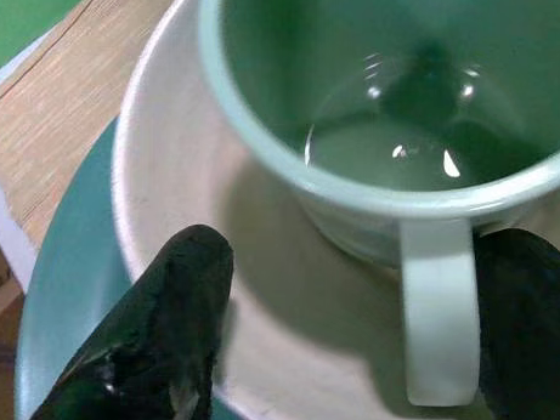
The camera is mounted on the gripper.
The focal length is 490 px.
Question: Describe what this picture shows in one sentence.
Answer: A pale green mug sits in a whitish round dish on top of a larger teal round dish, with two black gripper fingers near the mug's handle and a wood-grain surface at the upper left.

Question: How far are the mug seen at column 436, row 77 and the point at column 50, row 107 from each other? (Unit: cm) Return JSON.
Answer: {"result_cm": 20.6}

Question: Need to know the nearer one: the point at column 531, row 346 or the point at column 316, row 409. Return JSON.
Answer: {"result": "point at column 531, row 346"}

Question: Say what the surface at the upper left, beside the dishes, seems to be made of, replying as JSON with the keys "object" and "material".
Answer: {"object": "surface at the upper left", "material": "wood or wood-look material"}

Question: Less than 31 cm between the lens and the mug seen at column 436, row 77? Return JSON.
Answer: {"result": true}

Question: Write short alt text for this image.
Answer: Black gripper fingers on either side of a green mug's handle, above stacked round dishes.

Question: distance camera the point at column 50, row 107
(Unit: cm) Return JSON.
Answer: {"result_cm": 26.2}

